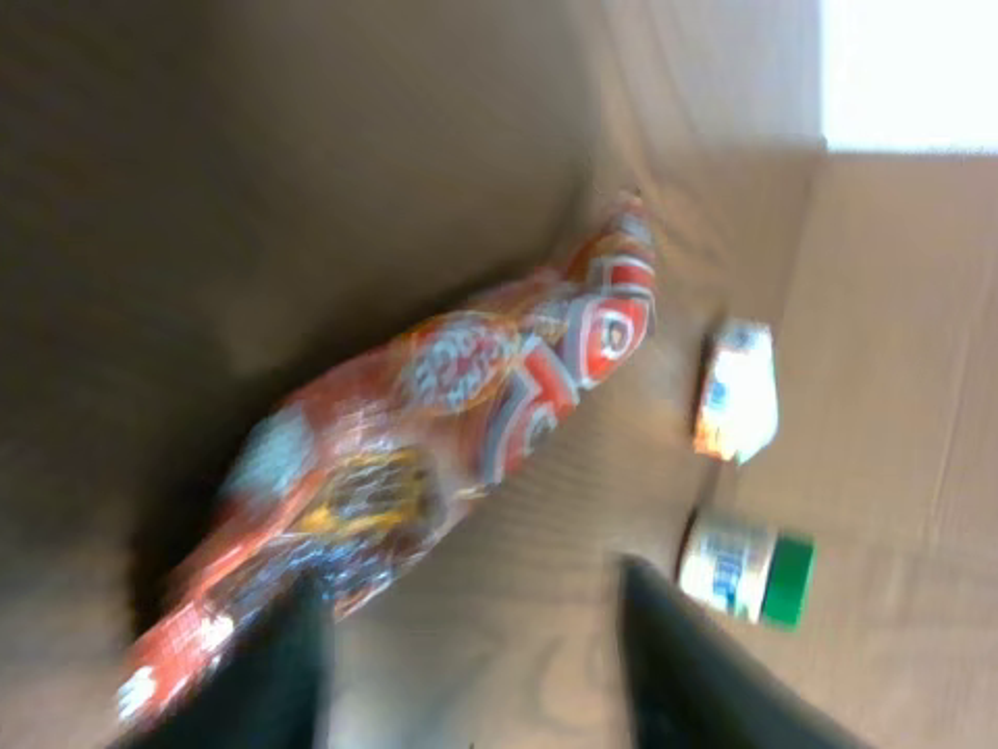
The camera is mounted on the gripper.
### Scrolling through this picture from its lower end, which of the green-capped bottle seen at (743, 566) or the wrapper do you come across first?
The green-capped bottle.

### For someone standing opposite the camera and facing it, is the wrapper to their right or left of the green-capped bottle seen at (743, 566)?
Right.

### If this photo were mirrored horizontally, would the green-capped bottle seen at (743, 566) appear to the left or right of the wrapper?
Left.

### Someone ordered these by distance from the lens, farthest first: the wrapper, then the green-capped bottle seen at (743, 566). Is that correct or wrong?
Wrong.

